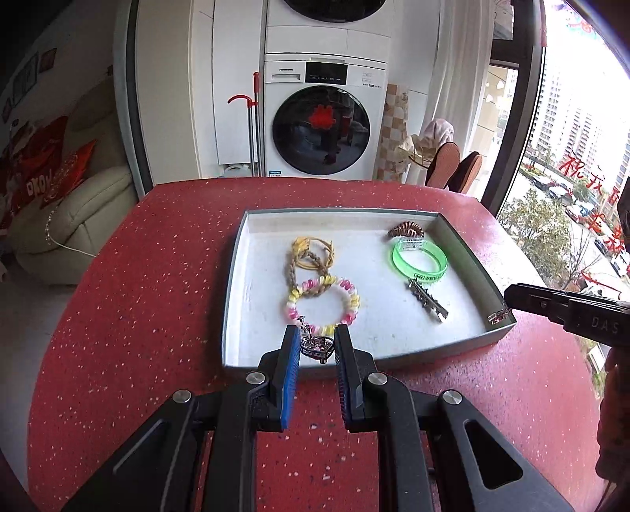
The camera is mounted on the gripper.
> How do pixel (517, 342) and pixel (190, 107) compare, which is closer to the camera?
pixel (517, 342)
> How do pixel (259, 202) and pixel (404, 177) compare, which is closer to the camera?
pixel (259, 202)
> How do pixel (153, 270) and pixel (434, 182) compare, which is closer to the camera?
pixel (153, 270)
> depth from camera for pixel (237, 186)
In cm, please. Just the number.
42.7
